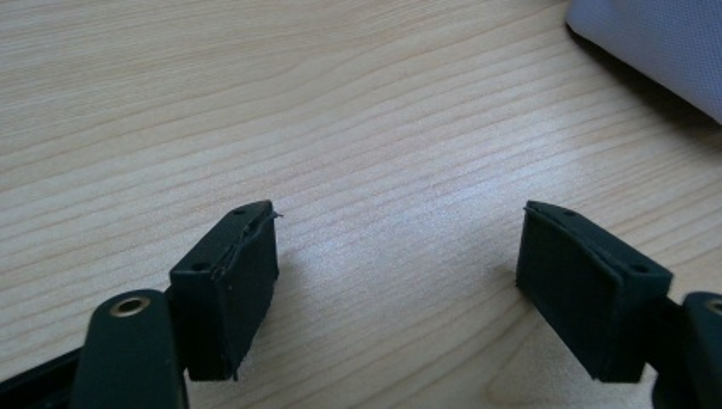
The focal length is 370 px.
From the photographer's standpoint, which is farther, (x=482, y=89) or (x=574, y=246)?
(x=482, y=89)

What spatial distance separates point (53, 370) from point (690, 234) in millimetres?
161

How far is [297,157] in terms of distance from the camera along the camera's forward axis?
0.127 m

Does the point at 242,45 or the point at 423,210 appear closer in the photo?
the point at 423,210

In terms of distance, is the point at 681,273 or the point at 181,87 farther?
the point at 181,87

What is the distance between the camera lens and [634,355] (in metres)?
0.062

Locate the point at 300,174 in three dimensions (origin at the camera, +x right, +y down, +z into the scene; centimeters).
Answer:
(-2.0, -1.0, 12.4)

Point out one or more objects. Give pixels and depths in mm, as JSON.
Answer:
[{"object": "case", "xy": [654, 46], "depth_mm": 127}]

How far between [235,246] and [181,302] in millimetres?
14

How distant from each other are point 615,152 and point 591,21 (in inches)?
2.27

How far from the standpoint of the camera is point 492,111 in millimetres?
137

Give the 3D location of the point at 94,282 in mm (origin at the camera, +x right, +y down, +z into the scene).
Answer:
(-77, 22, 106)

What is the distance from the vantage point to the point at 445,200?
0.119 m

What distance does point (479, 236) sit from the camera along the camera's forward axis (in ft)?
0.371

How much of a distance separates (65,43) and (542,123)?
0.195 metres

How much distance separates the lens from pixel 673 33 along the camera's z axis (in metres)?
0.120

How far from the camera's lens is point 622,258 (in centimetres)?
6.2

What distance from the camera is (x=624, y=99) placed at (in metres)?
0.140
